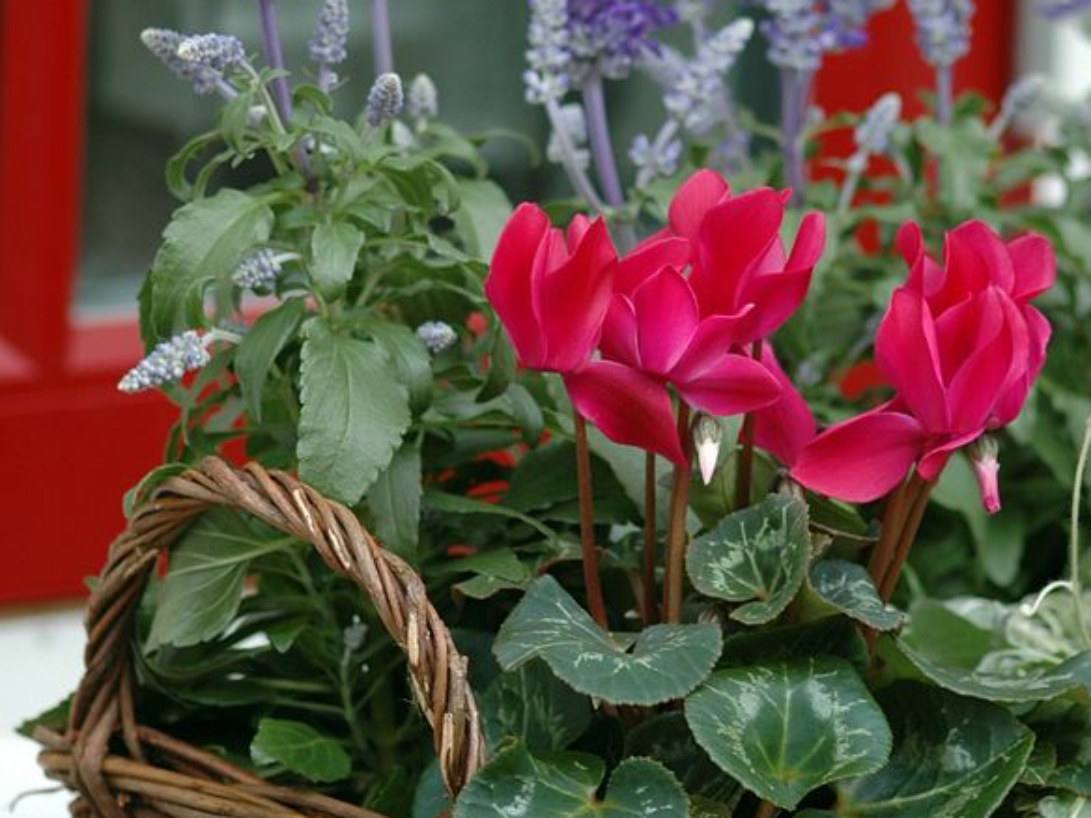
- So how long's the pink cyclamen flower at pixel <942, 365>?
- 88 millimetres
